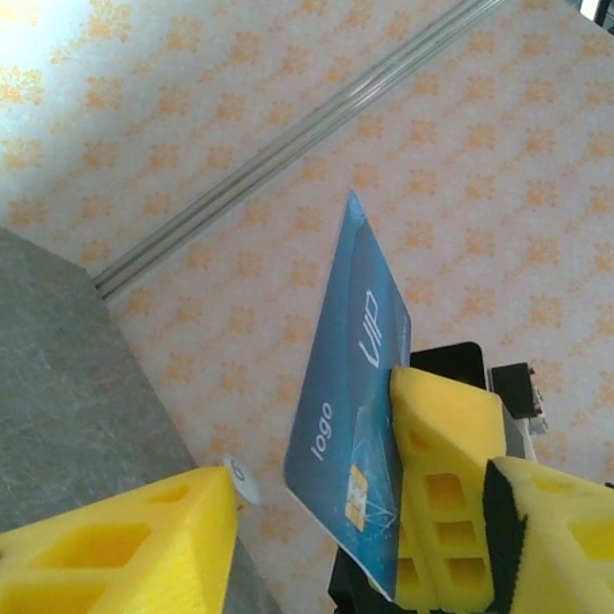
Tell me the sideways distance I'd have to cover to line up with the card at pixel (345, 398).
left by 0.4cm

